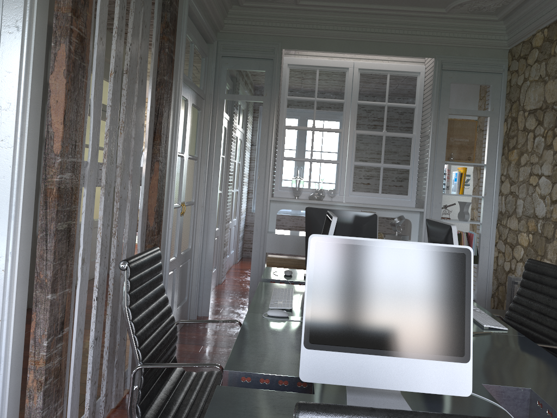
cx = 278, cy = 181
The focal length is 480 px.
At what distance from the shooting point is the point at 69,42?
1839 mm

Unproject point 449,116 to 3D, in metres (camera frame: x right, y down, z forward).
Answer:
(2.28, -0.87, 6.41)

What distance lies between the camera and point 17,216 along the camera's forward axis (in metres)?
2.14

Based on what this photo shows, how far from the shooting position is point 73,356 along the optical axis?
2178 mm

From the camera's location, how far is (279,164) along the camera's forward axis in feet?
16.5

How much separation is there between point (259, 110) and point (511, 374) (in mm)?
7210

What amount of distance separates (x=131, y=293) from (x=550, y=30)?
148 inches

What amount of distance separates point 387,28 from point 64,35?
11.2 ft

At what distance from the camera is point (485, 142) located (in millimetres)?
5007

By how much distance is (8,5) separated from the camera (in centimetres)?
211

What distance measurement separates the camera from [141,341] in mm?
1832

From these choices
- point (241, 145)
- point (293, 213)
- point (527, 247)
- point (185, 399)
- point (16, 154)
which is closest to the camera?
point (185, 399)

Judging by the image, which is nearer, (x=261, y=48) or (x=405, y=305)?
(x=405, y=305)

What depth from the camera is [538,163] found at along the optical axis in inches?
152

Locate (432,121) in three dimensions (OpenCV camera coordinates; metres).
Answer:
(1.47, -0.58, 4.62)

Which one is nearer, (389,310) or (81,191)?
(389,310)

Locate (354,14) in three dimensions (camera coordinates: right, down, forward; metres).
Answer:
(0.71, -1.57, 4.51)

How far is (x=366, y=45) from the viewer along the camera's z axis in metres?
4.66

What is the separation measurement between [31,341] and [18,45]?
1251 millimetres

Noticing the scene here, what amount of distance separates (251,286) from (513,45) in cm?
336

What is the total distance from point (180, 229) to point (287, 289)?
1.50 m

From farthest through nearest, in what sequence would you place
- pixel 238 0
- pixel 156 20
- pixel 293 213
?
pixel 293 213 > pixel 238 0 > pixel 156 20
